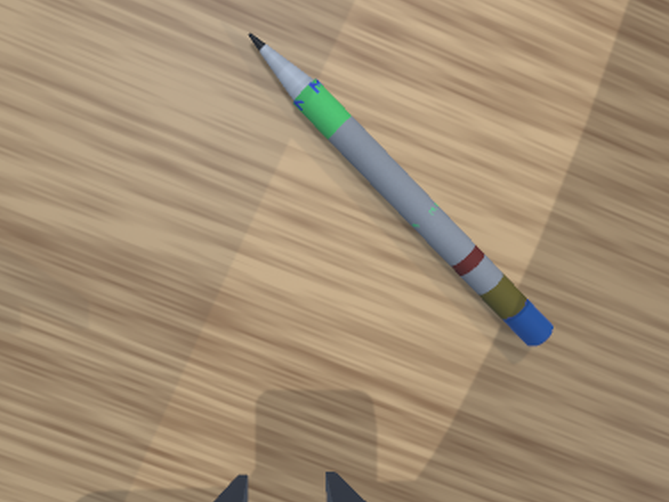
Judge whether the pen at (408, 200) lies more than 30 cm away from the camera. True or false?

False.

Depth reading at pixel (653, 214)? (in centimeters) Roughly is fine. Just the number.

20

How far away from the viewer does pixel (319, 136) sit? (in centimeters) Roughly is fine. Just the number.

18

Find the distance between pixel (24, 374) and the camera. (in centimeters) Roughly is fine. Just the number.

18

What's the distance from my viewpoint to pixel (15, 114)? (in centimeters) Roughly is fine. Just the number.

17

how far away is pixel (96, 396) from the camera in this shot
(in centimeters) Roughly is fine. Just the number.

18

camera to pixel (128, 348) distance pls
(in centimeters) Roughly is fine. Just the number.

18

